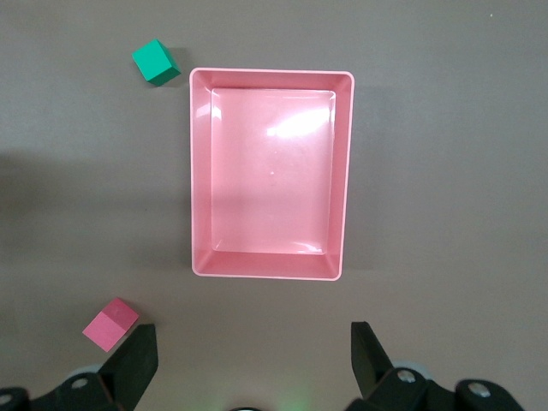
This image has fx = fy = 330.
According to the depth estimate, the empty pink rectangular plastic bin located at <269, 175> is sixty centimetres from the camera.
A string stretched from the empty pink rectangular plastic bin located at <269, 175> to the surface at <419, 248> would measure thirty-one centimetres.
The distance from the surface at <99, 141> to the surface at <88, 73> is twelve centimetres.
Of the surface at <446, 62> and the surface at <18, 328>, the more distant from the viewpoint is the surface at <18, 328>.
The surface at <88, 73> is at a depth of fifty-eight centimetres.
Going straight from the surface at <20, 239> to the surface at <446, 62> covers eighty-five centimetres.
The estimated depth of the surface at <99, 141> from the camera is sixty centimetres.
